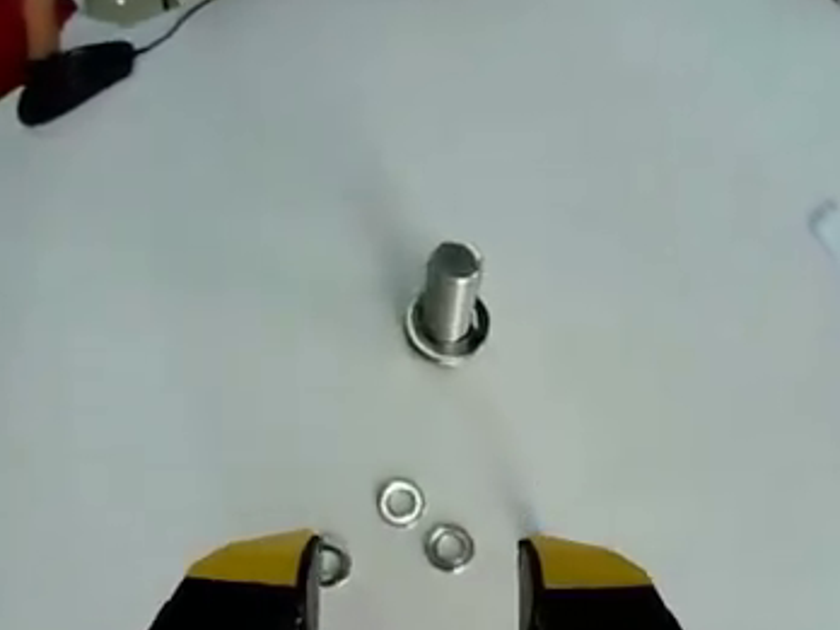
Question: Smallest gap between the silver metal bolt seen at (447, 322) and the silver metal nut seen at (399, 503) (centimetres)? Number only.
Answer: 5.1

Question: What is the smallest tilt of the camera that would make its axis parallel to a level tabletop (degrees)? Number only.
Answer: 64

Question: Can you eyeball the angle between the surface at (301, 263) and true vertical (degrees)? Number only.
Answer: 90

